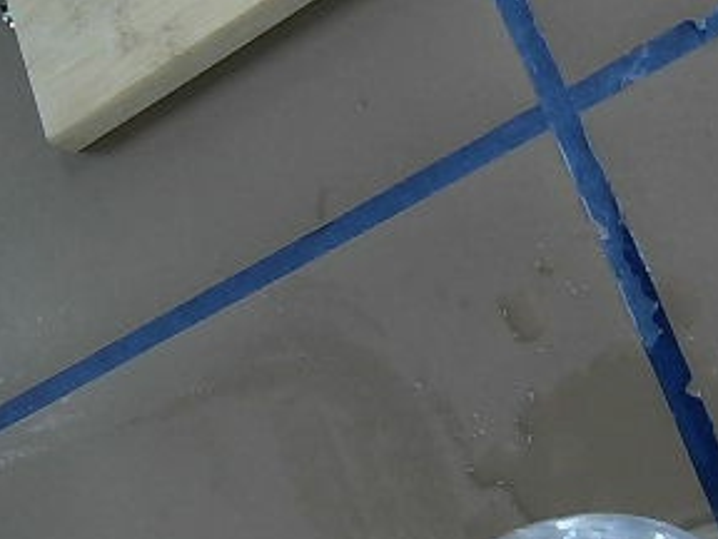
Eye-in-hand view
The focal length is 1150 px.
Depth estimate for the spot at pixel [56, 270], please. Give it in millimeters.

Approximately 482 mm.

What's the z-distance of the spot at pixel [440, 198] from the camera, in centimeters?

Approximately 40.6 cm.

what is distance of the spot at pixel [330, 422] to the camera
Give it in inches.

Approximately 16.2 in.

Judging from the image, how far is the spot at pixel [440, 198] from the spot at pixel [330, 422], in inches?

Approximately 3.5 in.

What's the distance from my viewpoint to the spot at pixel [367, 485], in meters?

Approximately 0.402 m.

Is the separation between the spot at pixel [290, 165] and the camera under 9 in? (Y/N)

N.

